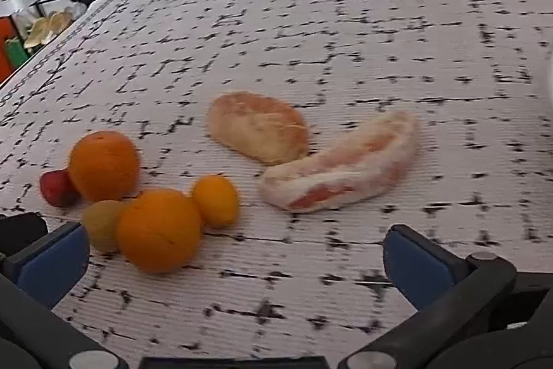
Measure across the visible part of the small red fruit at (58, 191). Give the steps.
Real span: about 2.3 cm
Edge pixels: (48, 171), (67, 207)
Span in pixels = sqrt((67 - 48)^2 + (207 - 171)^2) = 41 px
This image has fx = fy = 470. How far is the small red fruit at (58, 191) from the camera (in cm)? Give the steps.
Distance = focal length * real span / span in pixels = 470 * 2.3 / 41 = 26.4 cm
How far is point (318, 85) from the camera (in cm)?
29.3
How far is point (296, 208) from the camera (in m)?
0.21
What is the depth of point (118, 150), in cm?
24.8
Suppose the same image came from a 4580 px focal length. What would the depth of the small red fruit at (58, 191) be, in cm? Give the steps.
Distance = focal length * real span / span in pixels = 4580 * 2.3 / 41 = 256.9 cm
